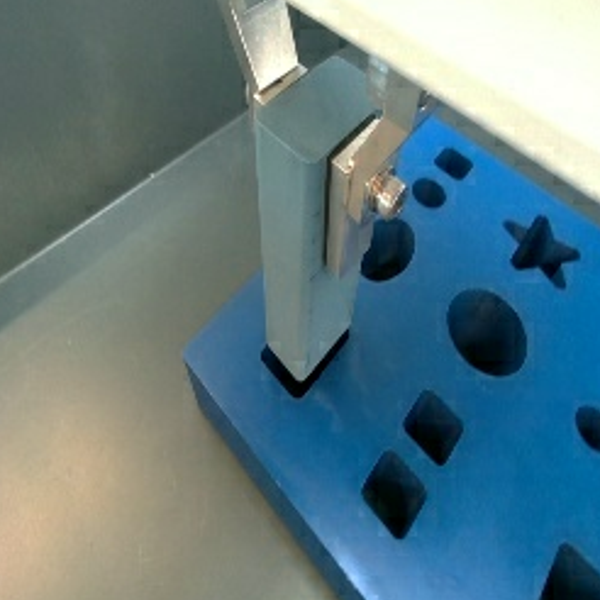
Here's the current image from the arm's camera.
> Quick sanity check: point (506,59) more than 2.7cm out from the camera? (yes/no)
Yes
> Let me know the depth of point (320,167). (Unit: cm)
11cm
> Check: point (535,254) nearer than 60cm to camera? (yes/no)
Yes
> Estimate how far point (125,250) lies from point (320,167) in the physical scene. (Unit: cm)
22cm
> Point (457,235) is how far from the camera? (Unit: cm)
24cm
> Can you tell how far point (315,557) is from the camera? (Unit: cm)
18cm
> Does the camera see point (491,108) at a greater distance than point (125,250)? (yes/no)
No
